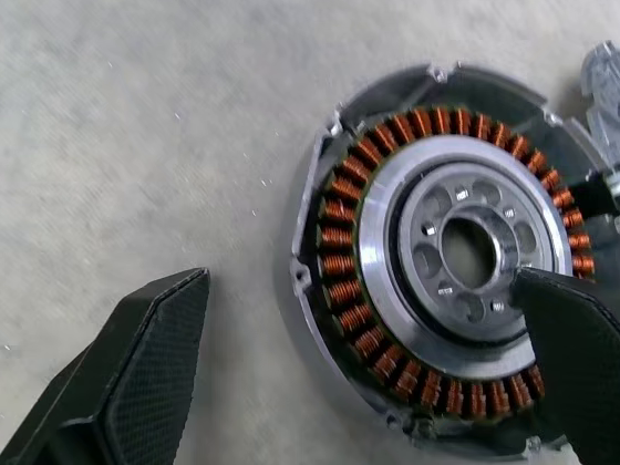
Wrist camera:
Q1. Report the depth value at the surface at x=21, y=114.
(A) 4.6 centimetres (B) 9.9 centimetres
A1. B

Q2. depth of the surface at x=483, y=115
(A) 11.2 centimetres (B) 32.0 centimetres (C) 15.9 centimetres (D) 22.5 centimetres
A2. A

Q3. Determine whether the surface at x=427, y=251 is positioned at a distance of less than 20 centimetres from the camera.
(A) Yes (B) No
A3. A

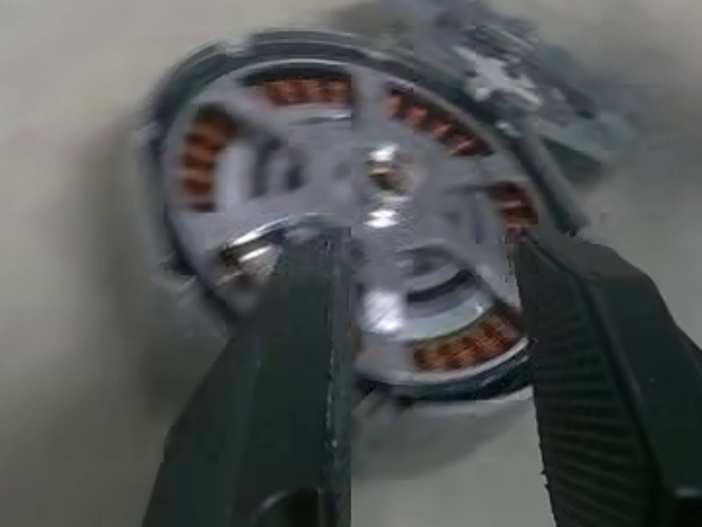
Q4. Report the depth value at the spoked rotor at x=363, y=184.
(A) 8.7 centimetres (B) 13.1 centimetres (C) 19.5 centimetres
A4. B

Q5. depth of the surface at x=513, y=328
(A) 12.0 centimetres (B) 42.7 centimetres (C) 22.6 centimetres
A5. A

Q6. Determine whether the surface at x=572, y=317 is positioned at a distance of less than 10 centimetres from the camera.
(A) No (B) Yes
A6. B

